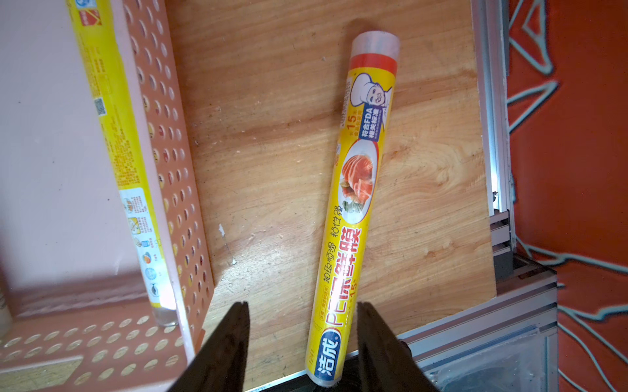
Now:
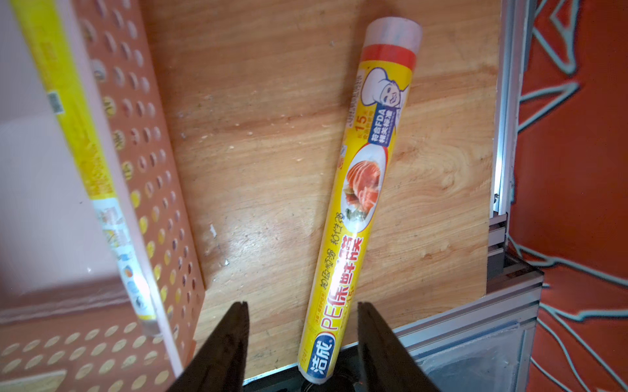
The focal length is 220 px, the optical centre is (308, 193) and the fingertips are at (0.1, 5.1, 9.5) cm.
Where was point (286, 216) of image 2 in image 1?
[288, 215]
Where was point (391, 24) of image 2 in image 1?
[371, 37]
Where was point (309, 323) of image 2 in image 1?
[314, 321]
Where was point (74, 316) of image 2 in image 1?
[91, 310]
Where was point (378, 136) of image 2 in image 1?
[367, 131]
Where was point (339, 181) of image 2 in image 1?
[336, 177]
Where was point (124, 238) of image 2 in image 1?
[146, 226]
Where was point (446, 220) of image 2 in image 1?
[446, 216]
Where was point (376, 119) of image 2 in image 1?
[364, 117]
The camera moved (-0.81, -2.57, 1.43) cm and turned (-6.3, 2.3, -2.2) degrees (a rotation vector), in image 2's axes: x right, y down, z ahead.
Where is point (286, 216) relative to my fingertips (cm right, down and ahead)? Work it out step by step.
Same point in image 1: (288, 215)
Lens distortion: small
Corrected for the turn = (288, 215) rotated by (6.3, -2.3, 2.2) degrees = (279, 190)
Parallax in y = 190 - 216 = -26 px
Pixels from centre = 190 - 193 = -3 px
Depth = (focal length · move down - pixels from centre · move ahead) / parallax = (220 · (-2.57) - (-3) · 1.43) / (-26) = (-565.4 - (-4.29)) / (-26) = -561.11 / (-26) = 21.6 cm
Right of the camera = (x - centre x) · depth / focal length = (286 - 308) · 21.6 / 220 = -2.2 cm
Down from the camera = (y - centre y) · depth / focal length = (216 - 193) · 21.6 / 220 = 2.3 cm
Offset = (right, down, depth) - fingertips = (-2.2, 2.3, 21.6) - (0.1, 5.1, 9.5) = (-2.3, -2.8, 12.1) cm
Between the fingers? no
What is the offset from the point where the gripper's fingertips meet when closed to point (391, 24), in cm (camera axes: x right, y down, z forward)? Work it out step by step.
Same point in image 1: (371, 37)
Lens distortion: small, but non-square pixels can throw off triangulation
Depth by eye ≈ 15.1 cm
Right of the camera ≈ 5.7 cm
Down from the camera ≈ -10.8 cm
Offset = (right, down, depth) - fingertips = (5.7, -10.8, 15.1) - (0.1, 5.1, 9.5) = (5.6, -15.9, 5.6) cm
Between the fingers? no
